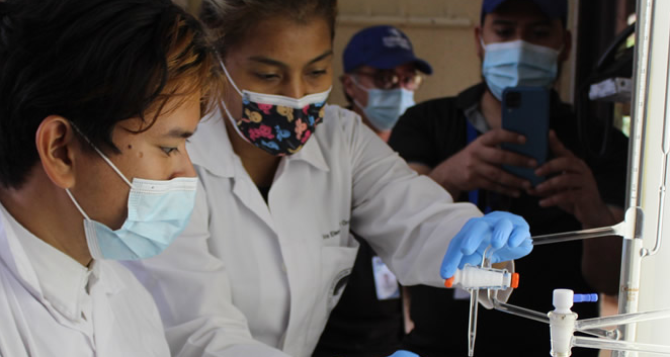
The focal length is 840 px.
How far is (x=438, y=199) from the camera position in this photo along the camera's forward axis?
1657 millimetres

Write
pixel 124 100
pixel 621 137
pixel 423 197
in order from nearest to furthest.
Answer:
pixel 124 100 < pixel 423 197 < pixel 621 137

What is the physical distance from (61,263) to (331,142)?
766mm

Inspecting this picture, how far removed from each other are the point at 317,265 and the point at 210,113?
421 mm

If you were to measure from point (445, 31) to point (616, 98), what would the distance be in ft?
6.36

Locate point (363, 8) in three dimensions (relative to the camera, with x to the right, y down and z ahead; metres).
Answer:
(0.12, -0.74, 3.75)

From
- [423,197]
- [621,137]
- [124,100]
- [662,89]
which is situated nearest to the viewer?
[124,100]

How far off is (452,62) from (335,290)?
7.29 feet

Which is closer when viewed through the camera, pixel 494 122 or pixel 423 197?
pixel 423 197

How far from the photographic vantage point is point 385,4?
3.76 m

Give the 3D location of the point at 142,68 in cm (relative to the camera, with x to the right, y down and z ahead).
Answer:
(-24, -14, 107)

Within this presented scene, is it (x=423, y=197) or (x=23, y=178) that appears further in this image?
(x=423, y=197)

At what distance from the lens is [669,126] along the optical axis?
46.6 inches

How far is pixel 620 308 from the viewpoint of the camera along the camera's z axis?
46.2 inches

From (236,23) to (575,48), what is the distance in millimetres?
1979

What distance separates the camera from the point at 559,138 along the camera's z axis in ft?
6.80

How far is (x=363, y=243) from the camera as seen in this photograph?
7.83 ft

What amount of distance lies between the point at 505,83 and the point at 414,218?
636mm

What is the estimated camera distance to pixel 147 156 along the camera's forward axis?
112cm

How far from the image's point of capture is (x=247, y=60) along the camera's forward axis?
157 cm

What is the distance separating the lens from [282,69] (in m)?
1.56

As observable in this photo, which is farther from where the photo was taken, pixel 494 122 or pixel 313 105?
pixel 494 122

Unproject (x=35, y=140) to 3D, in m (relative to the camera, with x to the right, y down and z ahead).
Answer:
(-0.38, -0.05, 1.05)
